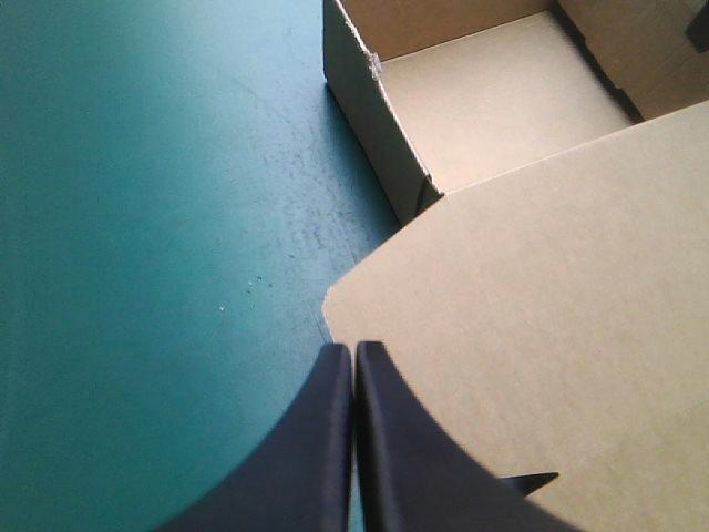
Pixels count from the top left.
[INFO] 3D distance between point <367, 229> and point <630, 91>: 27.3 centimetres
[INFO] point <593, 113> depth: 49.3 centimetres
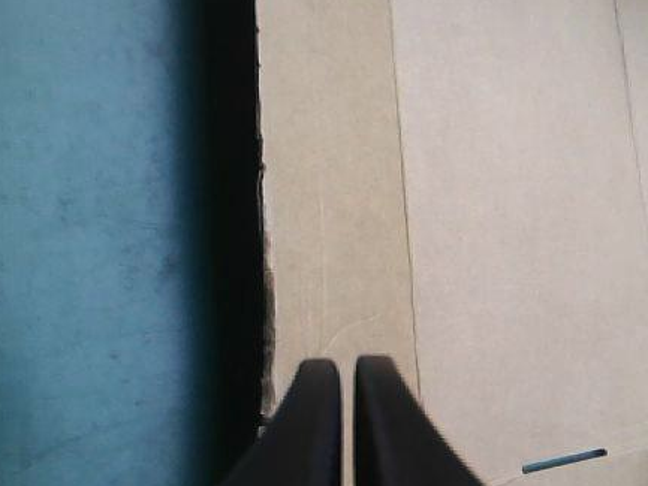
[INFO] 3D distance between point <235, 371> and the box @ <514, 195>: 18.0 centimetres
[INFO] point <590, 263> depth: 40.3 centimetres
